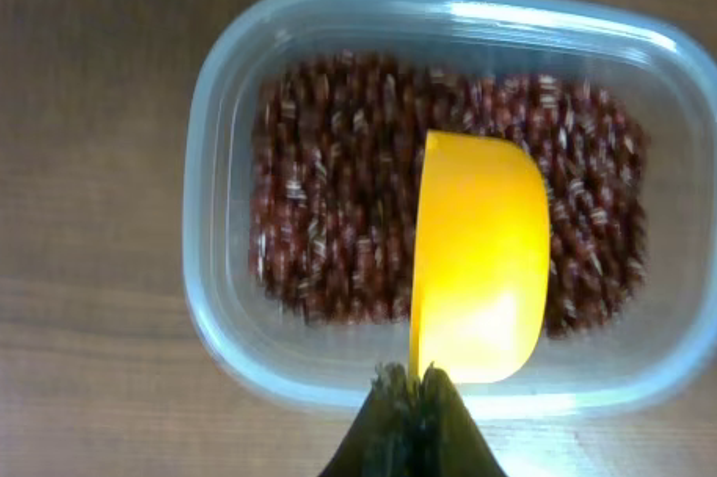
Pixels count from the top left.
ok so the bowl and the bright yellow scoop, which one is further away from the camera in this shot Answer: the bowl
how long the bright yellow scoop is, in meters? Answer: roughly 0.057 m
